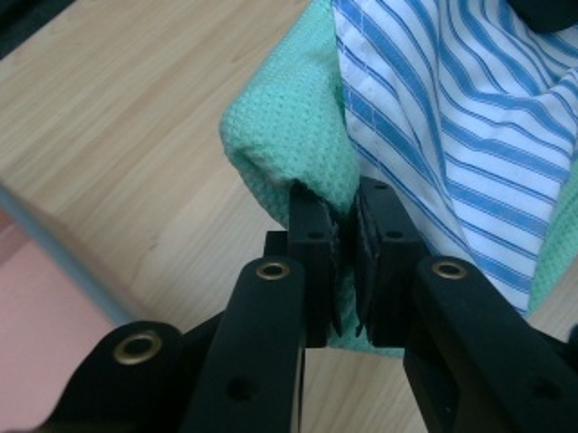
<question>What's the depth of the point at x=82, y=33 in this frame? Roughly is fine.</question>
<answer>approx. 36 centimetres</answer>
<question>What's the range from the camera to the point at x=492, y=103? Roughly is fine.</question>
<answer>approx. 13 centimetres</answer>
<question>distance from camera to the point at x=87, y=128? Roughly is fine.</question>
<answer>approx. 31 centimetres</answer>
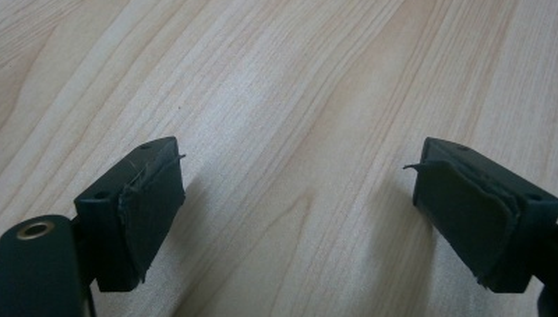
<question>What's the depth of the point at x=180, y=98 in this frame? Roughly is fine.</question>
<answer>approx. 12 centimetres</answer>
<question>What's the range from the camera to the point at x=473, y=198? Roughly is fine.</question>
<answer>approx. 7 centimetres</answer>
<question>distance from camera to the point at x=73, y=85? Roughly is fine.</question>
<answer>approx. 12 centimetres</answer>
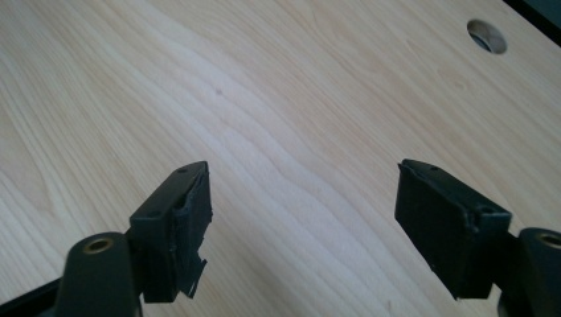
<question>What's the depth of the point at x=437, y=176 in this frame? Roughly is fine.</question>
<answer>approx. 8 centimetres</answer>
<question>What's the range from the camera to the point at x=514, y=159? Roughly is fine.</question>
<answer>approx. 24 centimetres</answer>
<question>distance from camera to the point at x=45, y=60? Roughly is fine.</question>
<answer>approx. 17 centimetres</answer>
